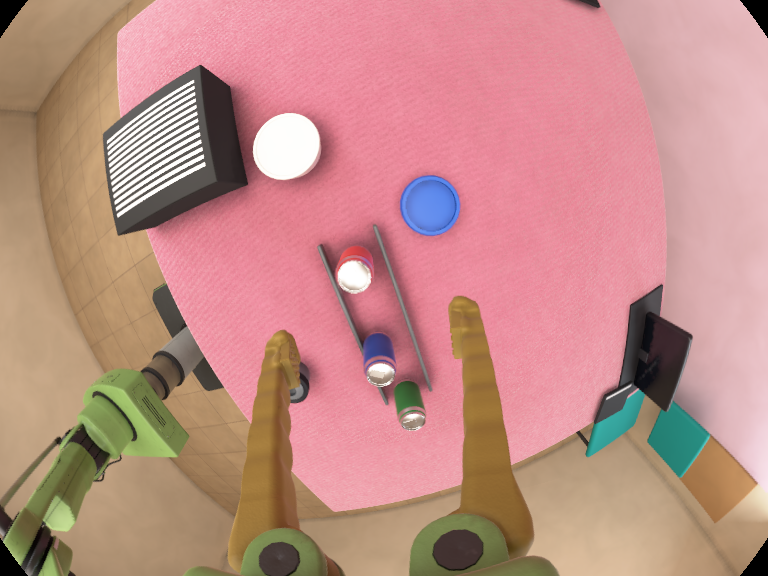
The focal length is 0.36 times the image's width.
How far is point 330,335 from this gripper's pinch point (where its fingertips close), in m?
0.399

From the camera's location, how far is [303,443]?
0.649m

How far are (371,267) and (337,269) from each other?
50mm

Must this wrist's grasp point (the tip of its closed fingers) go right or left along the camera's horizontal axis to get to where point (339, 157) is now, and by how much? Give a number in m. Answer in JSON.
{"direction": "left", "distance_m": 0.071}

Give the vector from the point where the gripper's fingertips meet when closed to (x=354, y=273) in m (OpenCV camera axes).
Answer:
(-0.035, -0.048, 0.222)

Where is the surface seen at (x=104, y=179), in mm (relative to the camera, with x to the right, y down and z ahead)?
(-1727, -670, 976)

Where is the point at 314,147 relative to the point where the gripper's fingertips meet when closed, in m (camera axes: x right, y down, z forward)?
(-0.103, -0.251, 0.220)

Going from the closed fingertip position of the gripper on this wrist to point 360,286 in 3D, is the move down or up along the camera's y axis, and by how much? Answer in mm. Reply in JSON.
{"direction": "up", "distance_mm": 29}

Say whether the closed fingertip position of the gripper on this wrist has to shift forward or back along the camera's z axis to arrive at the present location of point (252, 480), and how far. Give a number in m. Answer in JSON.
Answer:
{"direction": "back", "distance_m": 0.114}

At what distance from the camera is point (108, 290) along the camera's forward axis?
1.189 metres

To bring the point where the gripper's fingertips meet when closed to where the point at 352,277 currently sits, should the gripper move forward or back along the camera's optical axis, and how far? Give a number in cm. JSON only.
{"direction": "forward", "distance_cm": 22.4}

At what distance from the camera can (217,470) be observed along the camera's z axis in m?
1.717

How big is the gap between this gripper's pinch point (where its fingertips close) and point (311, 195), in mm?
373

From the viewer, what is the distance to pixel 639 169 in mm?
470

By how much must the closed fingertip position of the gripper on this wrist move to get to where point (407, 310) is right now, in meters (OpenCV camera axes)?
(0.054, 0.017, 0.374)

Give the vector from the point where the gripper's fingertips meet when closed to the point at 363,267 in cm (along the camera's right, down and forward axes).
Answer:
(-2.2, -5.7, 22.2)

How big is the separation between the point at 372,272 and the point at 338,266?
5.1cm

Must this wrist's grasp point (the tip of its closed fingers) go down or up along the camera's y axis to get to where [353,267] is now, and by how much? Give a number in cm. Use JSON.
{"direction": "up", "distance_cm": 5.7}

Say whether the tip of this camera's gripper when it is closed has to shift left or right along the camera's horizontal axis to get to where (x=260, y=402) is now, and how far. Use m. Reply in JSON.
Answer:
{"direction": "left", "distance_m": 0.042}

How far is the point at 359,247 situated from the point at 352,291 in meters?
0.100
